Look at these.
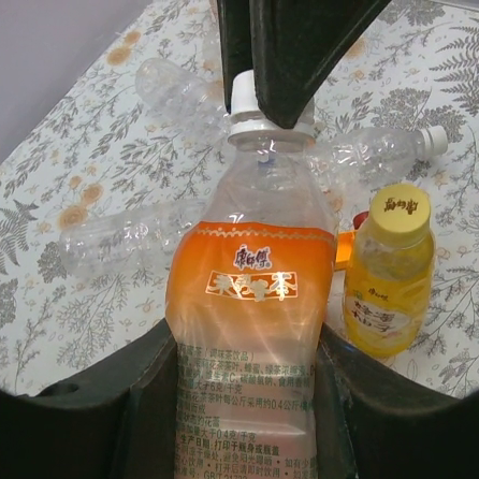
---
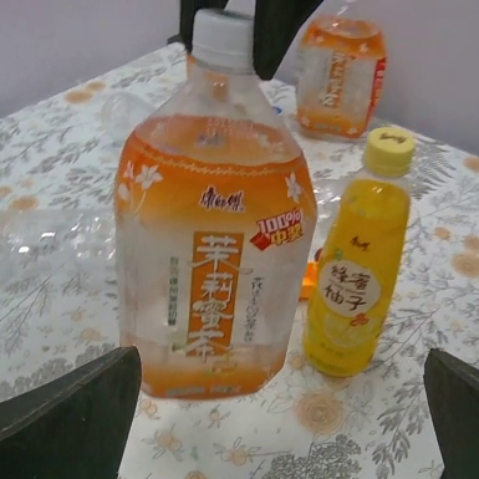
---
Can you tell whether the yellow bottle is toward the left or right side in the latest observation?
right
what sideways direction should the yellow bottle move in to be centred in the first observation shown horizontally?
left
